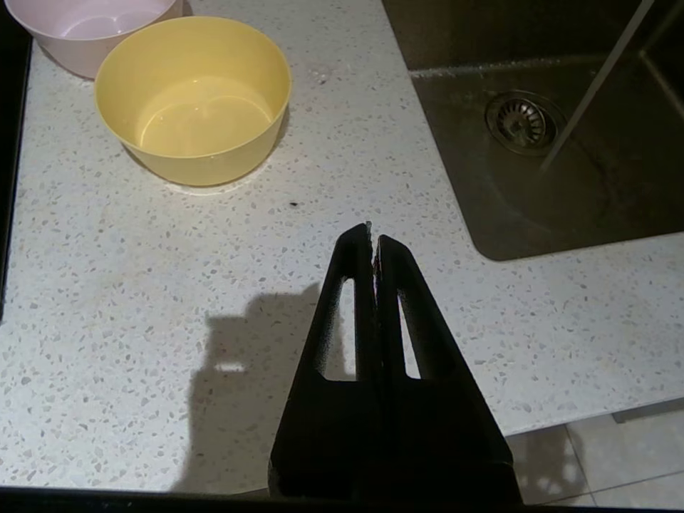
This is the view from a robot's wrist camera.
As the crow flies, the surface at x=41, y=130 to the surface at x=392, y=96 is 25.6 cm.
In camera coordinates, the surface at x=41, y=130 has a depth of 31.6 cm.
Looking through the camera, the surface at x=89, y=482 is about 22.5 cm away.
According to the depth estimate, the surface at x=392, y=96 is 36.3 cm from the camera.
